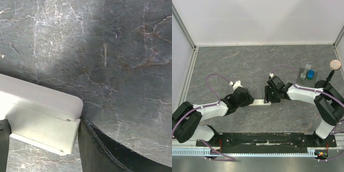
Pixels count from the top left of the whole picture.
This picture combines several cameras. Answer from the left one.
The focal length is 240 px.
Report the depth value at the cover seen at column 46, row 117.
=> About 135 millimetres.
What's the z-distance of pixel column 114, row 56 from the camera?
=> About 134 millimetres.
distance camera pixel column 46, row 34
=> About 136 millimetres.
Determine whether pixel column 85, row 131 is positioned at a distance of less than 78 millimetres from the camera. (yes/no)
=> No.
